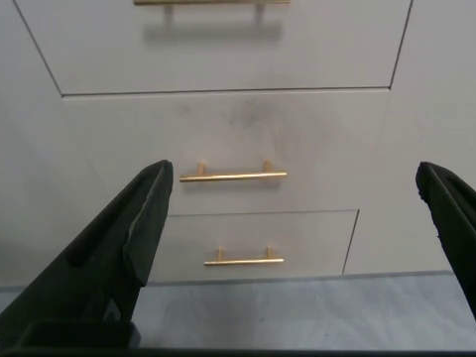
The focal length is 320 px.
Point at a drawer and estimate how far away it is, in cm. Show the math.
Pixel: (119, 48)
Edges: (39, 47), (398, 47)
Apparent size = 398 - 39 = 359 px
Actual size ≈ 37.1 cm
Depth = focal length × actual size / apparent size = 320 × 37.1 / 359 = 33.1 cm
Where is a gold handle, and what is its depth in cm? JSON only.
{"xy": [200, 178], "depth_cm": 42.8}
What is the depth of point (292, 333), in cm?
67.8
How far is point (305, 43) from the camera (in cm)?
33.2
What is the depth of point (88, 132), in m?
0.400
